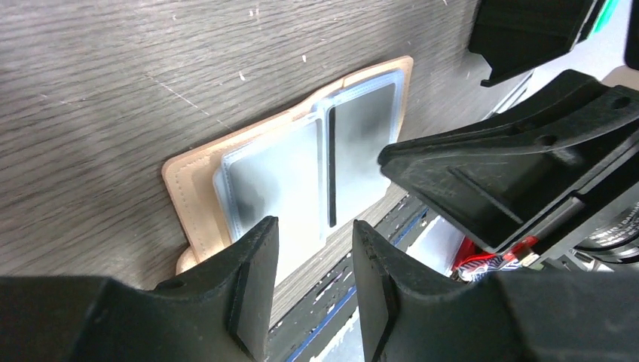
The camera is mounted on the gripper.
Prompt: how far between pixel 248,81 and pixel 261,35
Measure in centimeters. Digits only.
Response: 1.7

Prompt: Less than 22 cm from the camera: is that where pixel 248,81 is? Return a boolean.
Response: true

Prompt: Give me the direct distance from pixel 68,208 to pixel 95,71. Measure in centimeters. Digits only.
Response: 4.1

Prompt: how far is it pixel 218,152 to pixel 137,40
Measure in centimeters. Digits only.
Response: 4.6

